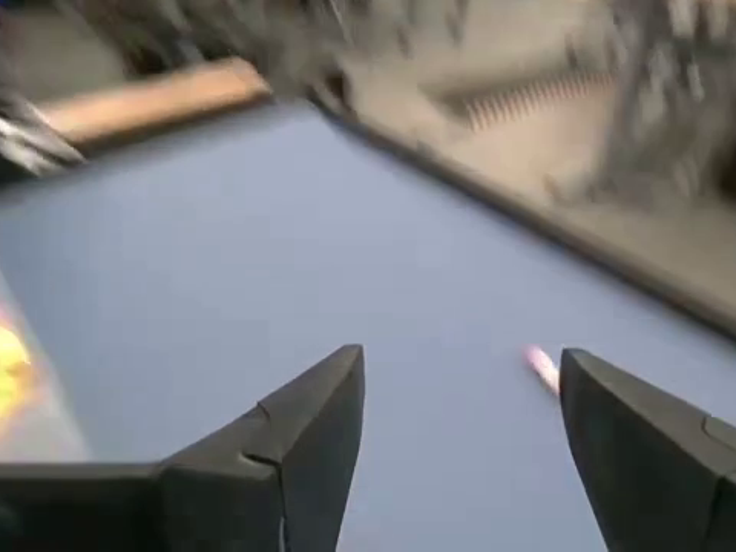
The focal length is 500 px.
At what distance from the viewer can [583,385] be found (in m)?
0.089

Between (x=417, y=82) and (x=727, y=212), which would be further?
(x=417, y=82)

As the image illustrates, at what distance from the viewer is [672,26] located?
1.953 meters

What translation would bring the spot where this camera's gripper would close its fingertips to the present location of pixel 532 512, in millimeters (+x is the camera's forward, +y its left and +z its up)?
(167, -72, -117)

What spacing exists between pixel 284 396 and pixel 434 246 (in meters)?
0.402

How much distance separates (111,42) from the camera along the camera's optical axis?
3149 millimetres

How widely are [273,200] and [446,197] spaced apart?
18.5cm

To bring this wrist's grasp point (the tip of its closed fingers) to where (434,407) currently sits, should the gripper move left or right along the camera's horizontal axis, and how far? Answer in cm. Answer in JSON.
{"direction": "right", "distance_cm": 2.4}

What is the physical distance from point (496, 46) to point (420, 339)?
3909 millimetres

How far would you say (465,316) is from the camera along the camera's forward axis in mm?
397

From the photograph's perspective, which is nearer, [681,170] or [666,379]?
[666,379]

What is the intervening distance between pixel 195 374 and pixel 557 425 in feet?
0.827

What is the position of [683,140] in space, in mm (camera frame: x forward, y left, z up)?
(2326, -1578, 681)

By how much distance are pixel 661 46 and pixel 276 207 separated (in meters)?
2.172

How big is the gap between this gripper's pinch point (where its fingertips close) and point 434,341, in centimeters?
27.5

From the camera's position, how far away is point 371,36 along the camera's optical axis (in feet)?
12.557

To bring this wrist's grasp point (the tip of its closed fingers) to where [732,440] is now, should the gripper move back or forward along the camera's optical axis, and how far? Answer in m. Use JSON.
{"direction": "back", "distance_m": 0.046}

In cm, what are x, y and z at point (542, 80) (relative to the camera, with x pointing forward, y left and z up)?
(318.6, -115.7, 129.7)

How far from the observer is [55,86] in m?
2.662

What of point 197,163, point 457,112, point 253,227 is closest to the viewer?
point 253,227

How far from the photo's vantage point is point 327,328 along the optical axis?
1.290 feet

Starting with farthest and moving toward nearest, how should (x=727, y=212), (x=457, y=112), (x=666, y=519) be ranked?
(x=457, y=112), (x=727, y=212), (x=666, y=519)

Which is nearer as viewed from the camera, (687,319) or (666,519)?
(666,519)

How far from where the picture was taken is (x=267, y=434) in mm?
67

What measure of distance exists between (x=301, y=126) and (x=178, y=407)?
1.449ft

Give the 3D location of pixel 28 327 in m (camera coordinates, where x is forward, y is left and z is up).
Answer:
(0.404, 0.256, -0.039)

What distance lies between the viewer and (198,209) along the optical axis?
52.6 centimetres
